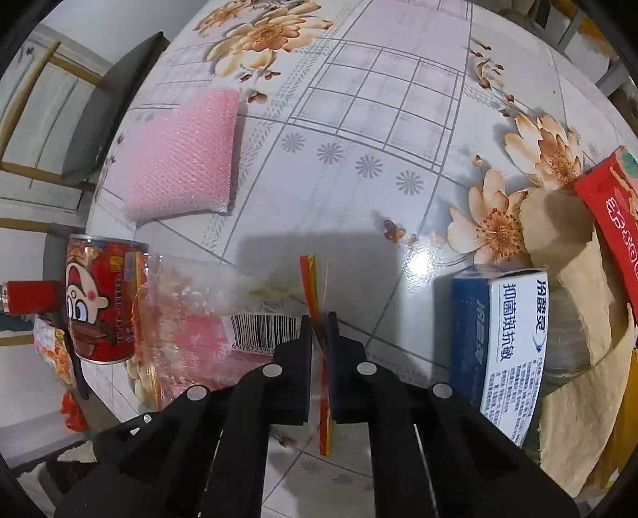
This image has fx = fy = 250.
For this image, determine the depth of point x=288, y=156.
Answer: 13.8 cm
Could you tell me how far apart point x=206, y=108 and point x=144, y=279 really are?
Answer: 12.0 cm
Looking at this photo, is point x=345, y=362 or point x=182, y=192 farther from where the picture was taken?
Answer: point x=182, y=192
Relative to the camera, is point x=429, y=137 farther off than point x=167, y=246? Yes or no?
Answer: no
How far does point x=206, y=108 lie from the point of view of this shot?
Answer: 12.2 cm
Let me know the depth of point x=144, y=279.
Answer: 13.6 cm
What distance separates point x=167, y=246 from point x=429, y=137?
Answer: 19.0 cm
